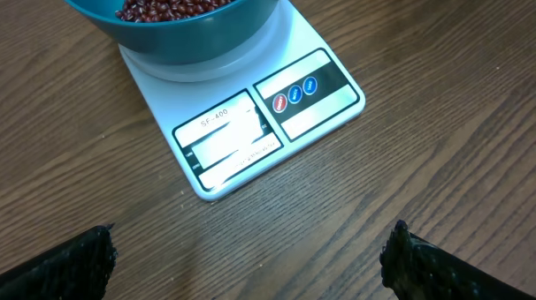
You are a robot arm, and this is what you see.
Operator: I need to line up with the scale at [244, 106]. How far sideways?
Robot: 7 millimeters left
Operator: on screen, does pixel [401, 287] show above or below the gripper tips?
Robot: below
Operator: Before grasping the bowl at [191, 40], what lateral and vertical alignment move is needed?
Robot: 37 millimeters left, 52 millimeters up
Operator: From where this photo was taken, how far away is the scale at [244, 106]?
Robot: 226 millimeters
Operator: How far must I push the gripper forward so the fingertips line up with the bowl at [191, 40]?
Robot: 110 millimeters
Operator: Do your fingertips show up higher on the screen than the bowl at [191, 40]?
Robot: no
